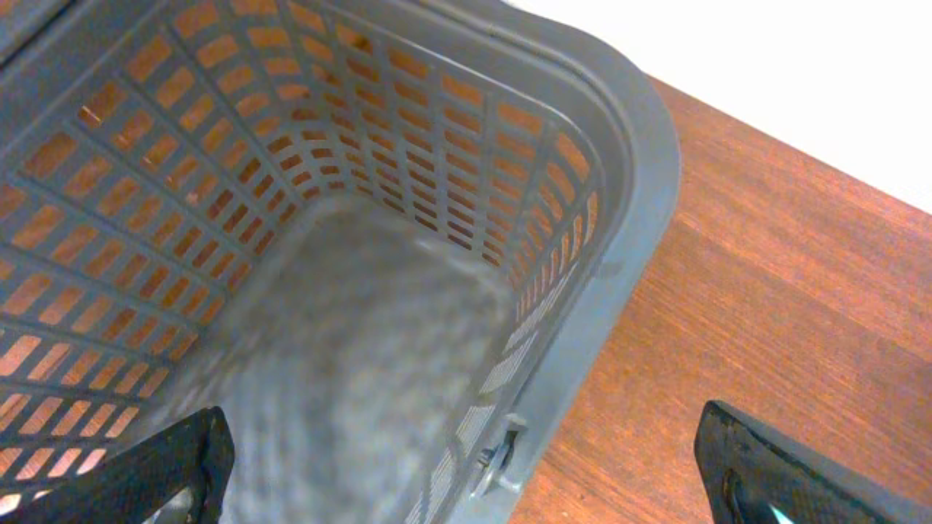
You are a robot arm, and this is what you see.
Q1. For the fingertips to meet the grey basket located at (206, 115), what sideways, vertical and forward/back shift is required in inches? Just the number. Use signs: + is right and up and forward.
A1. -7.4, 0.8, 10.9

